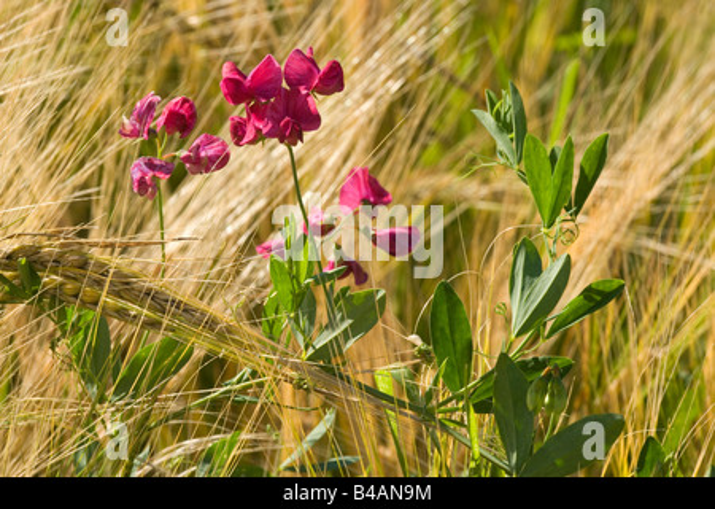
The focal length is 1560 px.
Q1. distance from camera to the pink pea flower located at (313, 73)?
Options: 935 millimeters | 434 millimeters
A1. 434 millimeters

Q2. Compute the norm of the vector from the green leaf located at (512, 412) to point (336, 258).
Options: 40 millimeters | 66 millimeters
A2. 66 millimeters

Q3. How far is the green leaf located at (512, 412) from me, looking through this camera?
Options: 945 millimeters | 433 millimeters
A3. 433 millimeters

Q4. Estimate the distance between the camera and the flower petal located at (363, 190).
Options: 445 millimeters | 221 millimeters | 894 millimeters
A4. 445 millimeters

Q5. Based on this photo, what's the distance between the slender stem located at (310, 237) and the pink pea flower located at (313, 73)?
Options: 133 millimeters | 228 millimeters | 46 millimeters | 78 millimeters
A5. 46 millimeters

